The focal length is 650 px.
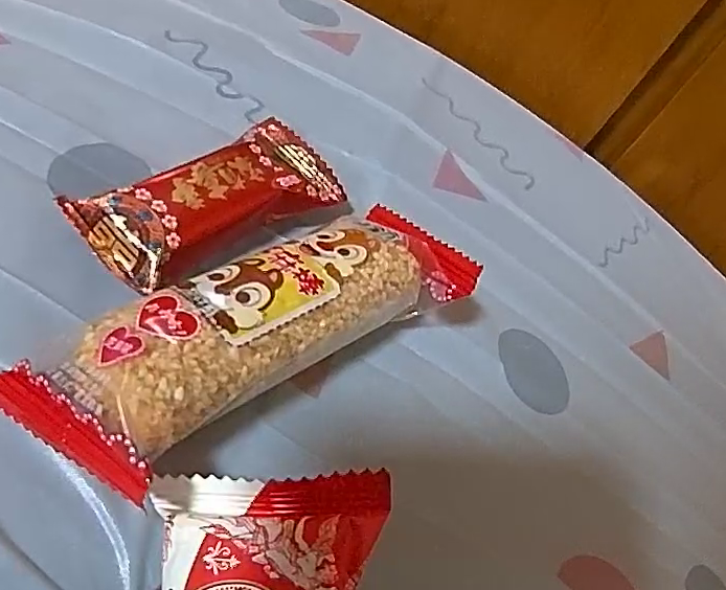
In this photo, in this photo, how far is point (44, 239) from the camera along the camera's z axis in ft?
0.487

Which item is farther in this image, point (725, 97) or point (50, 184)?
point (725, 97)

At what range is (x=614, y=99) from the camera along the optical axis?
344 mm

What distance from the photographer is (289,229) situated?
18.9 cm

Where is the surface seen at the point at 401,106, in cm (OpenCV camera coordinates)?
(1.8, -8.2, 27.1)

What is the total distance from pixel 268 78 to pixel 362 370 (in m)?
0.132

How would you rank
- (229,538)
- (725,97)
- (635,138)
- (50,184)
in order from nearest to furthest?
(229,538)
(50,184)
(725,97)
(635,138)

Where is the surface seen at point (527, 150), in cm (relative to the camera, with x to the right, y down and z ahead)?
(8.1, -7.3, 30.5)

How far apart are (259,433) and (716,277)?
315 millimetres

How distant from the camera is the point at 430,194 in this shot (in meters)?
0.235

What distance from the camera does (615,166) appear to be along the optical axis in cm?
36.8

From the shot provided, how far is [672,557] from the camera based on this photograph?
184mm

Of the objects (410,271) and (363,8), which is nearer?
(410,271)

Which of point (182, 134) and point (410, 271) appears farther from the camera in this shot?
point (182, 134)

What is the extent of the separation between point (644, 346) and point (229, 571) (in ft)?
0.675

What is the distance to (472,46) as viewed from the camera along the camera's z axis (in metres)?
0.352

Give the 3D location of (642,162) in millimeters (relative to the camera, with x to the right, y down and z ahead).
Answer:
(169, -87, 360)

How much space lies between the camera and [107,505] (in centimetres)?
11.6

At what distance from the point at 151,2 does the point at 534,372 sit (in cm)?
21.1

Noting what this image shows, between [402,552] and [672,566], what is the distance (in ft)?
0.352

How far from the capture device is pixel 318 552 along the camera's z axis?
10.5cm

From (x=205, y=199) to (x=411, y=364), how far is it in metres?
0.071

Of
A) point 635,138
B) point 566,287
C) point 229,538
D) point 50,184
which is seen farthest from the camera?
point 635,138
